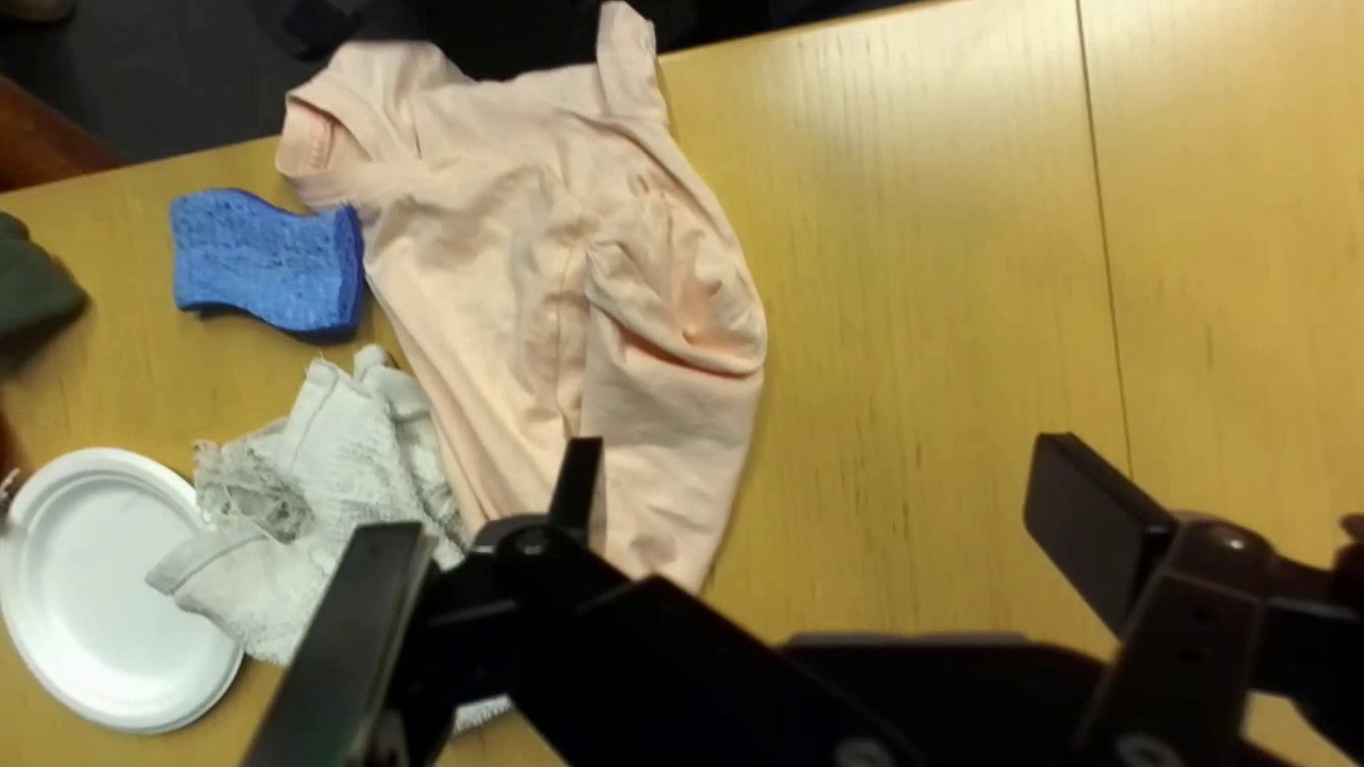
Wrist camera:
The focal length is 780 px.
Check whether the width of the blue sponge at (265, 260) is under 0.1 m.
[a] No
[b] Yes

[b]

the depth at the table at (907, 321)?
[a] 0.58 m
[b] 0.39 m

[b]

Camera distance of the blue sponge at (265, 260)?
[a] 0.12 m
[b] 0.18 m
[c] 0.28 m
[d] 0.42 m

[d]

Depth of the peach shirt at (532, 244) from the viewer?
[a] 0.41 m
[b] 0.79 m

[a]

